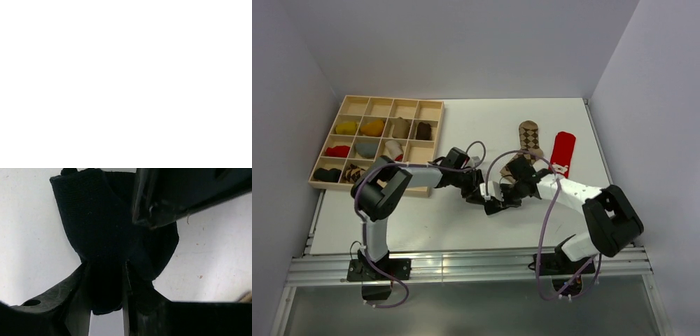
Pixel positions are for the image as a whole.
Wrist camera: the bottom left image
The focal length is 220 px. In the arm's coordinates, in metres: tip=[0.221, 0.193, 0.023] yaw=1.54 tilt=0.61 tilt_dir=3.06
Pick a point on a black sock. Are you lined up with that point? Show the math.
Black sock: at (97, 211)
Where the gripper would land if lowered vertically: (107, 263)
Gap right in the picture ≈ -0.004 m
Gap up in the picture ≈ 0.039 m
Picture right, in the arm's axes = (cos(yaw), sin(yaw)) = (cos(1.54), sin(1.54)) = (0.031, 1.000)
Picture up, in the arm's axes = (-sin(yaw), cos(yaw)) = (-1.000, 0.031)
Move = gap right * picture right + gap up * picture up = -0.004 * (0.031, 1.000) + 0.039 * (-1.000, 0.031) = (-0.039, -0.003) m
New position = tip + move = (0.221, 0.193) + (-0.039, -0.003) = (0.182, 0.190) m
Length of the move = sqrt((-0.039)^2 + (-0.003)^2) = 0.039 m
Lined up (within 0.02 m)? 0.039 >= 0.02, so no
